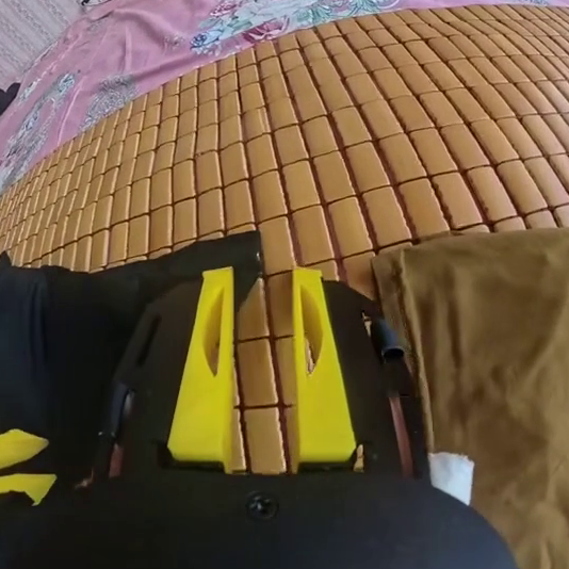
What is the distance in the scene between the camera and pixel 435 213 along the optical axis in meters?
0.166

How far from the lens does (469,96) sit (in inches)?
7.12

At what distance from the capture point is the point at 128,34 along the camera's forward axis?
427 millimetres

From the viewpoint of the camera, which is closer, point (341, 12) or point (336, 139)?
point (336, 139)

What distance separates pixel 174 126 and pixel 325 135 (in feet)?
0.535

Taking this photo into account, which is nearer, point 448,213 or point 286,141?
point 448,213

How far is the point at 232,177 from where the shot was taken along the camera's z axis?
22.0 centimetres

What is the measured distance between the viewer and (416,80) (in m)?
0.198

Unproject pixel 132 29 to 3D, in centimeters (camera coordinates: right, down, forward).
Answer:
(-30.9, -53.2, 43.0)

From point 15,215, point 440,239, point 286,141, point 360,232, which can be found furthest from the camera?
point 15,215

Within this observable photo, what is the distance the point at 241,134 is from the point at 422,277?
0.184 m

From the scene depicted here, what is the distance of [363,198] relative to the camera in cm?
18.3

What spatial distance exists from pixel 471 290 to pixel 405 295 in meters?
0.036

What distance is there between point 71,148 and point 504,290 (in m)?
0.501

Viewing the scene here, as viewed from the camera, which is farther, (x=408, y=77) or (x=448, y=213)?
(x=408, y=77)

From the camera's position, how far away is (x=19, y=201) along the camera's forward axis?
0.341 meters

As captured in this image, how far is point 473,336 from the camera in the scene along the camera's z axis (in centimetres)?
13.5

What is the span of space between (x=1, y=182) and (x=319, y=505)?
2.405 feet

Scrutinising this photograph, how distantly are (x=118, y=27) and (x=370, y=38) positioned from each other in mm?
654

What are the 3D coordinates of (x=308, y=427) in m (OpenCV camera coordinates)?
(0.006, 0.033, 0.064)

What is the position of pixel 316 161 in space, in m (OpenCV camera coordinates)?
(0.024, -0.087, 0.202)

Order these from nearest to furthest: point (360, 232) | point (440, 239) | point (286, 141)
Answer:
1. point (440, 239)
2. point (360, 232)
3. point (286, 141)

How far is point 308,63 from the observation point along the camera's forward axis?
0.786 feet
